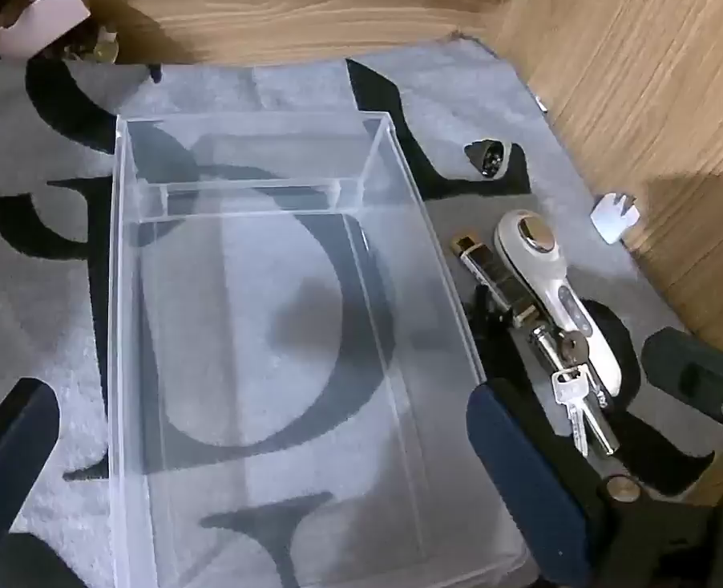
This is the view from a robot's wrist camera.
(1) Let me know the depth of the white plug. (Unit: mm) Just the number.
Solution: 395
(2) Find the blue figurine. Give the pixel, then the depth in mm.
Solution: blue figurine not found
